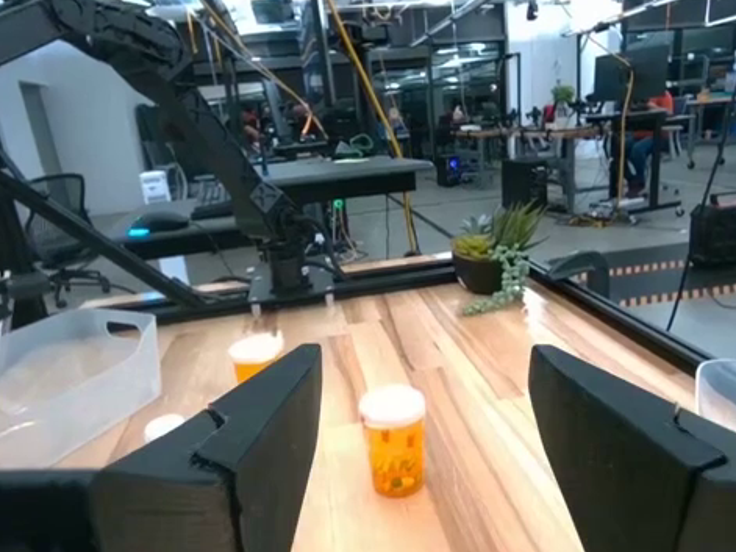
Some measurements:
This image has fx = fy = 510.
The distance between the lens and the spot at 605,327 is 580 millimeters.
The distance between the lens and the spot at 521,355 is 538 millimeters.
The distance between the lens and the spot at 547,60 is 4682 millimeters.
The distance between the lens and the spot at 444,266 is 815 millimeters.
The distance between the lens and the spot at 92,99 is 4630 millimeters.
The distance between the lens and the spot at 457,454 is 392 millimeters.
